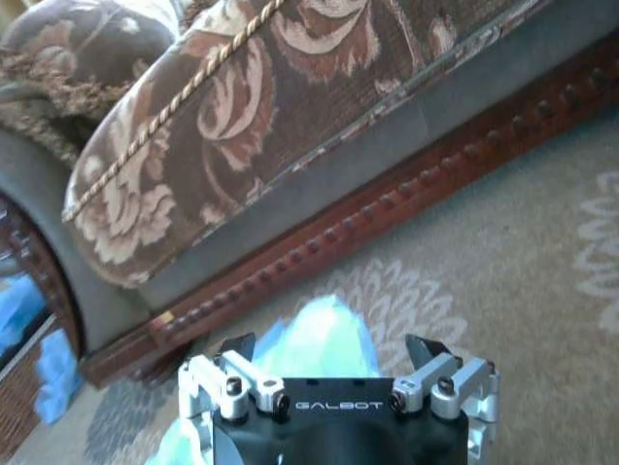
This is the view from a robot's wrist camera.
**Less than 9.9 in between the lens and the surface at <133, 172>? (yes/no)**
No.

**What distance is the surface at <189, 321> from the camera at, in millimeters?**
736 mm.

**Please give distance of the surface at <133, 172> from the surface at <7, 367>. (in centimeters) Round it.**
101 cm.

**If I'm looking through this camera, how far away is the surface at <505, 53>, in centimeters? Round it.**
50 cm.

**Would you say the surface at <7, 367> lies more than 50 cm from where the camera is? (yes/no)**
Yes.

